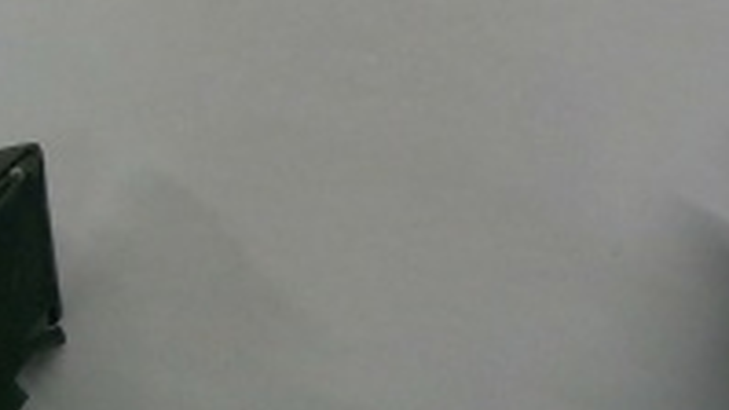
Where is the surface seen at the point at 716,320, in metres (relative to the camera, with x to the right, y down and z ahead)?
(0.045, 0.015, 0.104)

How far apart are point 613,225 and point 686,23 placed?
3.5 cm

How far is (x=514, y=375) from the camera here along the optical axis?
102 mm

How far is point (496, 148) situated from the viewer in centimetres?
11.2

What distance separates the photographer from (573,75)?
116mm

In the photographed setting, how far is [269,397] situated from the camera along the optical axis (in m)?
0.100

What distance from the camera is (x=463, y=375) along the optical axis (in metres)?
0.102

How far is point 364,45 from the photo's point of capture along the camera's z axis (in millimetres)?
118

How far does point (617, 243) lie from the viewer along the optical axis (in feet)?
0.355

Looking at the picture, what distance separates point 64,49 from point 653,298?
0.298 feet

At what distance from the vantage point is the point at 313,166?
111mm

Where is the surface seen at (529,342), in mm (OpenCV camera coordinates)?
(21, 17, 103)

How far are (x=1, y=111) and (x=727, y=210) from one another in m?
0.103

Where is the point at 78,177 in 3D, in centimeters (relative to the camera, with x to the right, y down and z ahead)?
(-4.0, -0.4, 11.0)

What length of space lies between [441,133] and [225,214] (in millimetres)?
32

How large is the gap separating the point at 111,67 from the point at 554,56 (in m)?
0.066

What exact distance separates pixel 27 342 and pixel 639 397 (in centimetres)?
7.1

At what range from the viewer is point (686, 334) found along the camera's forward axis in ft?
0.340
